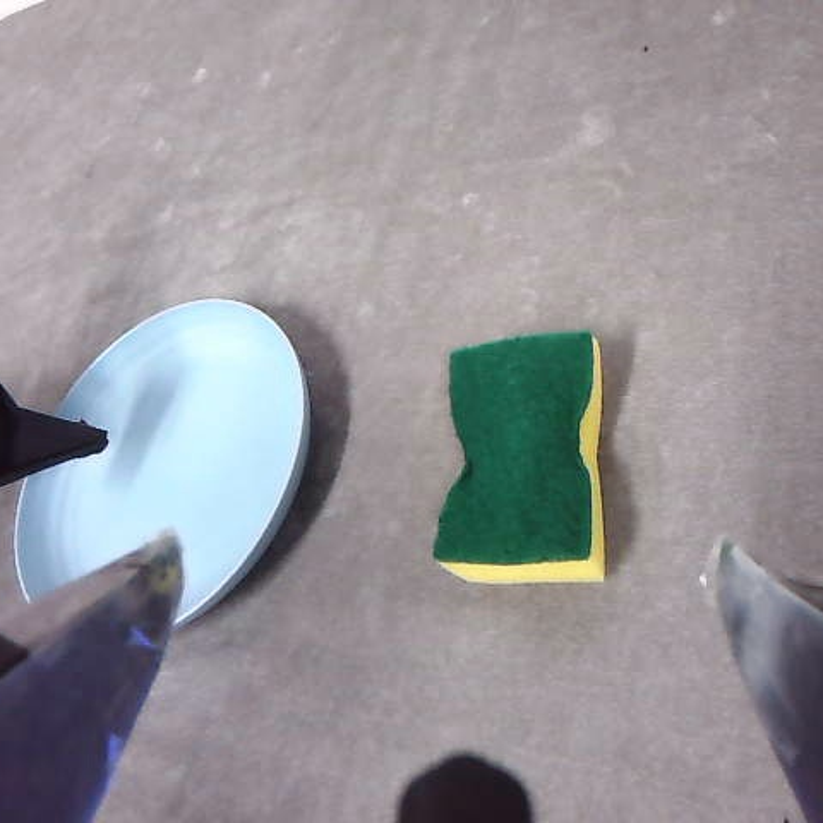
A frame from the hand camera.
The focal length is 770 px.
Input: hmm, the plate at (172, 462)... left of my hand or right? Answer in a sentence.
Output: From the hand's current position, the plate at (172, 462) is to the left.
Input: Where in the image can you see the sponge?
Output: (523, 458)
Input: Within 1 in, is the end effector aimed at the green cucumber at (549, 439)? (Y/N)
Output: I can't spot any green cucumber.
